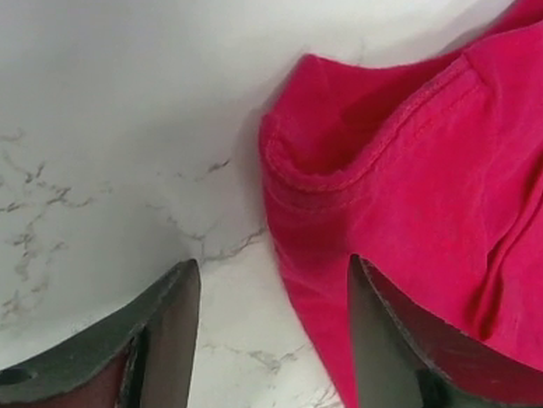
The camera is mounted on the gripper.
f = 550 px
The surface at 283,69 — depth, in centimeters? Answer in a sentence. The surface at 283,69 is at a depth of 15.1 cm.
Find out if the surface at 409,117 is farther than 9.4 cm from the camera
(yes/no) Yes
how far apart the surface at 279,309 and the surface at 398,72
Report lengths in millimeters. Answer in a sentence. The 3D distance between the surface at 279,309 and the surface at 398,72 comes to 84 mm.
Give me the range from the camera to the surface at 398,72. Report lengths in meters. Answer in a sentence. The range from the camera to the surface at 398,72 is 0.170 m.
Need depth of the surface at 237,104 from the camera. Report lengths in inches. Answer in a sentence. The camera sees the surface at 237,104 at a depth of 5.7 in.
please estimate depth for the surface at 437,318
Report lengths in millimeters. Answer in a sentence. Along the camera's viewing axis, the surface at 437,318 is 103 mm out.
